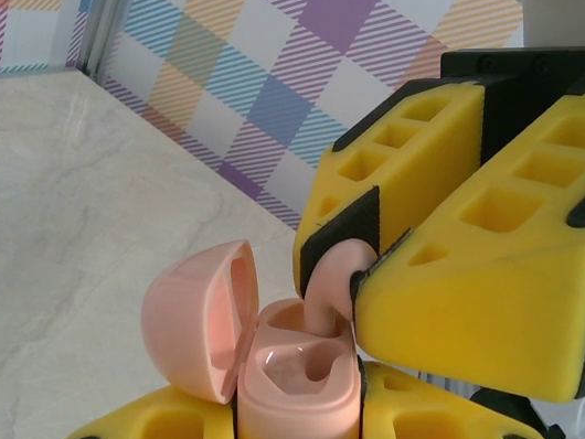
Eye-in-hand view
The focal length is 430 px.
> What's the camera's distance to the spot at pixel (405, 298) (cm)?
roughly 7.0 cm
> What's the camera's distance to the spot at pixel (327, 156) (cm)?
roughly 11.0 cm
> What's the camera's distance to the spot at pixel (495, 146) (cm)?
roughly 11.0 cm
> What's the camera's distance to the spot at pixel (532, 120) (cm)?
roughly 11.6 cm
